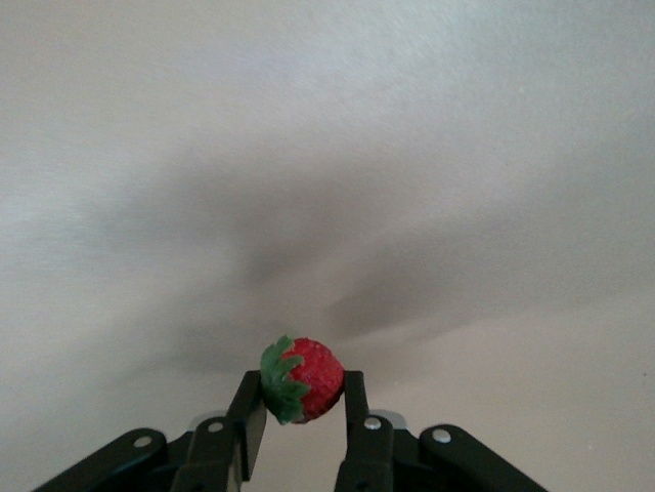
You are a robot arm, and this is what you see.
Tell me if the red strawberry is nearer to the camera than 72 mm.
Nope.
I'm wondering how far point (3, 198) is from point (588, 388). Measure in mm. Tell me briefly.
Approximately 299 mm.
